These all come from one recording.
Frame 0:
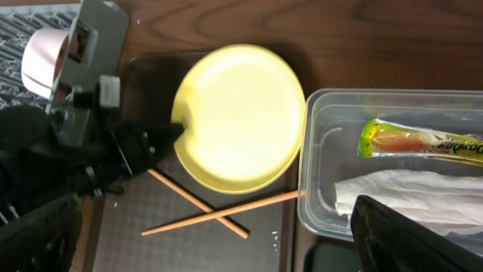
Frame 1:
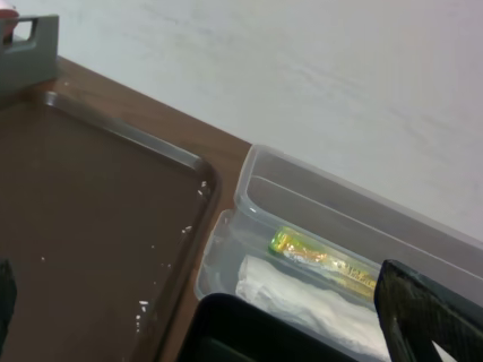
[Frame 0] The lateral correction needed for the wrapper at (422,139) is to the right.
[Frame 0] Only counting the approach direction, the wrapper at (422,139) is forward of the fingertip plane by 180 mm.
